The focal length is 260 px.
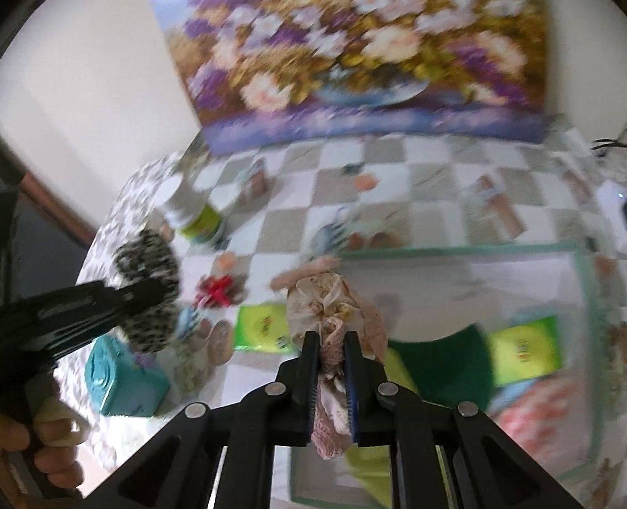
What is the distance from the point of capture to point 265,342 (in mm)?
229

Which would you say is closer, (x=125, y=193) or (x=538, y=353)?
(x=538, y=353)

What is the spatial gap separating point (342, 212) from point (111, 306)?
0.833ft

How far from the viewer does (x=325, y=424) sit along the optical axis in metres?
0.106

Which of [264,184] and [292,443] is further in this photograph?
[264,184]

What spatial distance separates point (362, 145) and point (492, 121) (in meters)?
0.211

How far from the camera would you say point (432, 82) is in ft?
0.913

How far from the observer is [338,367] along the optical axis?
110 mm

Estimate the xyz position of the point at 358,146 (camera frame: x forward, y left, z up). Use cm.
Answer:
(35.8, -6.4, 16.1)

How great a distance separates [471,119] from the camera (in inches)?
11.72

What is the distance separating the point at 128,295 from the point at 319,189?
259 mm

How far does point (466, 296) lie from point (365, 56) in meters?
0.328

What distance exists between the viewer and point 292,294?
0.414 feet

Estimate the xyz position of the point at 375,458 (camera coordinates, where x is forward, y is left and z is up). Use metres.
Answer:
(0.159, -0.048, -0.165)

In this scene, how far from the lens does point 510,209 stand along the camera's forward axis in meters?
0.239

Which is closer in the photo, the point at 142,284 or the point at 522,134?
the point at 142,284

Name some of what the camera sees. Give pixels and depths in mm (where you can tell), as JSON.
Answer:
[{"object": "pink floral scrunchie", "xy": [327, 310], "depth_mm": 119}, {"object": "mint-green box", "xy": [586, 293]}, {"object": "green cloth", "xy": [446, 361], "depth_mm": 166}]

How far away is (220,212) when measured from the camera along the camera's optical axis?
0.374 m
